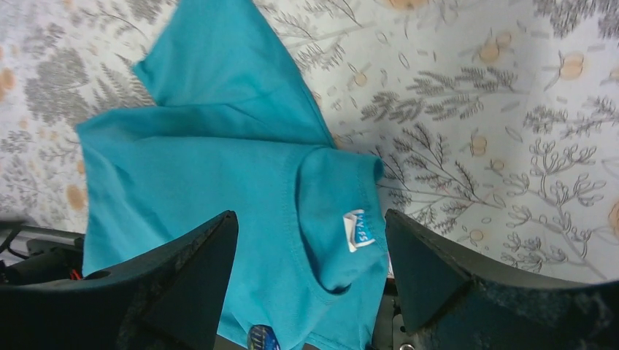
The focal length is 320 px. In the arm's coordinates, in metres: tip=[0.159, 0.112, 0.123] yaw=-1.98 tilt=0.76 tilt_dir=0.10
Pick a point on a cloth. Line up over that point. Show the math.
Cloth: pixel (228, 149)
Going straight down, the gripper lands at: (361, 180)
Offset right in the image ≈ -0.129 m
Offset up in the image ≈ 0.013 m
Image right, in the arm's axes = (cos(yaw), sin(yaw)) = (cos(-1.98), sin(-1.98)) = (-0.398, -0.917)
Image up, in the arm's axes = (-sin(yaw), cos(yaw)) = (0.917, -0.398)
Move = offset right * image right + offset up * image up = -0.129 * (-0.398, -0.917) + 0.013 * (0.917, -0.398) = (0.063, 0.113) m
Goal = tip + move = (0.159, 0.112) + (0.063, 0.113) = (0.222, 0.225) m
Length of the move = sqrt(0.063^2 + 0.113^2) = 0.129 m
Already lined up (within 0.02 m)? 0.129 >= 0.02, so no
